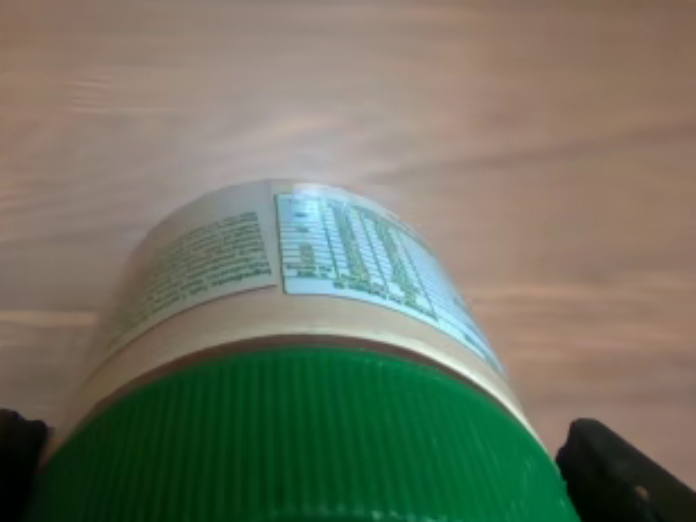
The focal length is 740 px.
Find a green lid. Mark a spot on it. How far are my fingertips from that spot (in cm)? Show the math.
Where the fingertips would meet: at (285, 455), depth ≈ 9.5 cm
Green lid: at (303, 473), depth ≈ 6.9 cm
Ahead = object depth - fingertip depth = 6.9 - 9.5 = -2.6 cm
Right of the fingertips ≈ 0.2 cm
Down from the fingertips ≈ -0.8 cm
Total distance = sqrt(ahead^2 + right^2 + down^2) = sqrt((-2.6)^2 + 0.2^2 + (-0.8)^2) = 2.7 cm
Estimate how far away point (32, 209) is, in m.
0.465
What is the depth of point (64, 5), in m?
0.490
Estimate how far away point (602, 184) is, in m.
0.538
